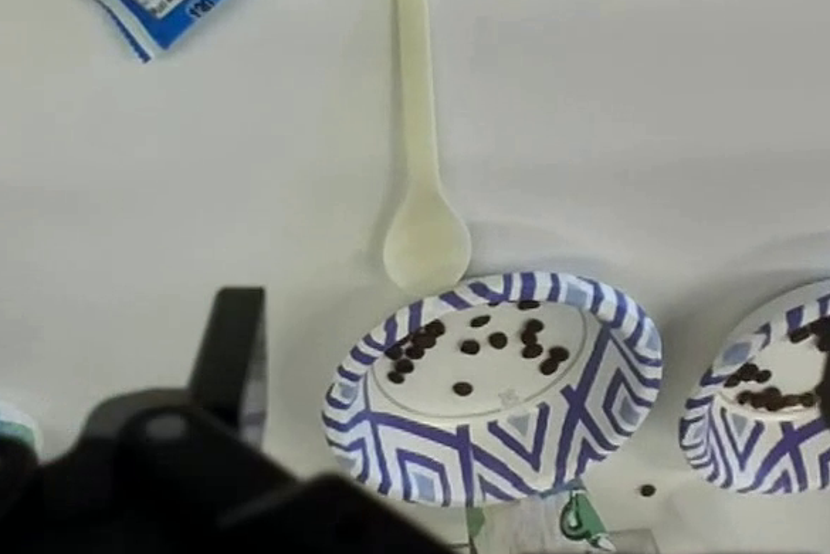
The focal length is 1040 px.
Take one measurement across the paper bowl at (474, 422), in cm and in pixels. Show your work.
True size ≈ 14.5 cm
Opposite edges: (324, 410), (659, 368)
Size in the image = √((659 - 324)² + (410 - 368)²) = 338 px
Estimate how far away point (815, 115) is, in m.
0.413
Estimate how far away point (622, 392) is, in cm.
46.6
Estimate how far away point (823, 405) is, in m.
0.163
